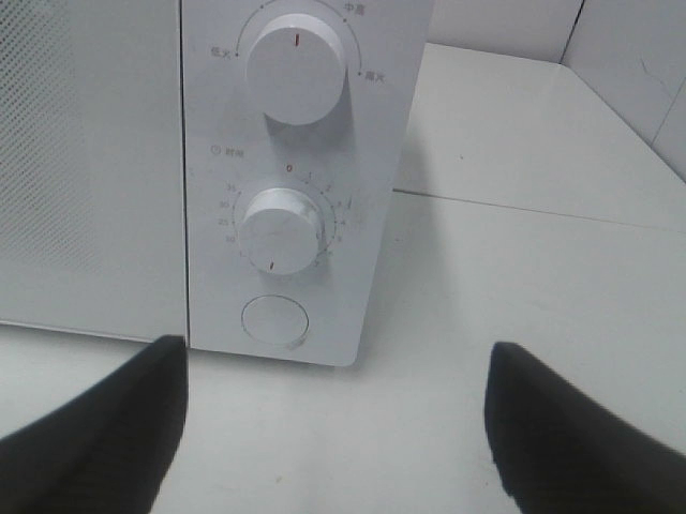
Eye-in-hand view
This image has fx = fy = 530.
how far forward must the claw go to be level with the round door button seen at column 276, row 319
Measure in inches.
5.7 in
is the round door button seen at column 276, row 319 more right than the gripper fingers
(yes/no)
no
